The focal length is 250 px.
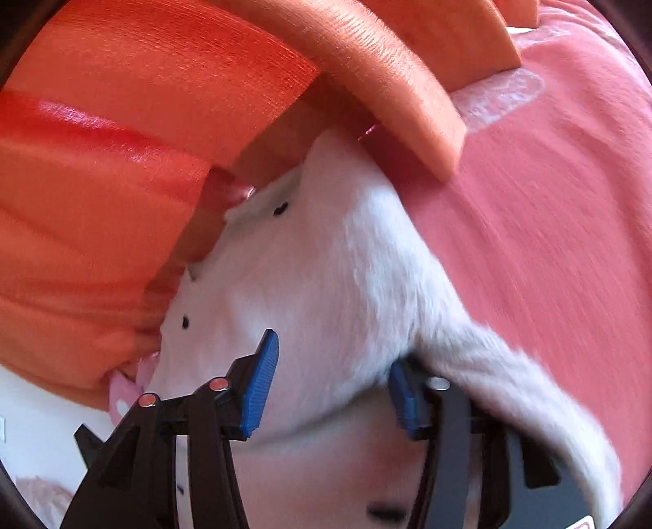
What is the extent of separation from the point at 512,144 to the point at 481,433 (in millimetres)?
170

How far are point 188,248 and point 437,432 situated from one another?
319 millimetres

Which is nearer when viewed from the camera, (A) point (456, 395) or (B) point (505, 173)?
(A) point (456, 395)

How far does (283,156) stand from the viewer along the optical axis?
0.23 metres

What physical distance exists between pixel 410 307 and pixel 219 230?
26.4 cm

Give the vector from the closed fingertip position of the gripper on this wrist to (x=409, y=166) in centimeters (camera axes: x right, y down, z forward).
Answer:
(6.2, -12.1, 5.1)

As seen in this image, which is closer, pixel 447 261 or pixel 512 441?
pixel 512 441

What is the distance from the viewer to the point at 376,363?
0.10 m

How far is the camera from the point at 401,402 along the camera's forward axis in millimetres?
76

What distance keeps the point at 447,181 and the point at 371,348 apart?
4.90 inches

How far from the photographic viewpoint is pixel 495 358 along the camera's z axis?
72 mm

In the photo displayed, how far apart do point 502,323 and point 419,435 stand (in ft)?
0.23

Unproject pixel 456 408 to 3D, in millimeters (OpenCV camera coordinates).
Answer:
(39, 42, 63)

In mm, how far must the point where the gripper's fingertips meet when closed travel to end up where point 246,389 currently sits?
60

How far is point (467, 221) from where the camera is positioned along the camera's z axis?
13.3 centimetres

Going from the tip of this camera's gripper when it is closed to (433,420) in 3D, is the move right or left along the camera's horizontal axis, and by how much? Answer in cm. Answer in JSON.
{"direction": "right", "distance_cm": 3.1}

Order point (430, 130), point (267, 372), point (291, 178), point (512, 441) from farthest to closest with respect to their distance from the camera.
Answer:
point (291, 178), point (430, 130), point (267, 372), point (512, 441)

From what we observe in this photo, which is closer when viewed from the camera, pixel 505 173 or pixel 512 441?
pixel 512 441

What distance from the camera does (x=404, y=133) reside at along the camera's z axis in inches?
5.39

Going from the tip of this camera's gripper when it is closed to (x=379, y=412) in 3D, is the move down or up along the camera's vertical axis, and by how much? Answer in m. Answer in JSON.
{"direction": "down", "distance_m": 0.030}

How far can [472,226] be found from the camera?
13.0 cm

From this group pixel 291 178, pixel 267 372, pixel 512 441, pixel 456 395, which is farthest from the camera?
pixel 291 178

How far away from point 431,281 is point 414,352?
31mm

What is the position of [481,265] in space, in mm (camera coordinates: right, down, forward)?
(82, -4, 119)

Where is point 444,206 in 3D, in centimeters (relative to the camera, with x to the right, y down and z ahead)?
(7.4, -4.3, 14.8)

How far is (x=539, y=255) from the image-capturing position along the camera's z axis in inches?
3.74

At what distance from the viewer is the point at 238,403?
0.241ft
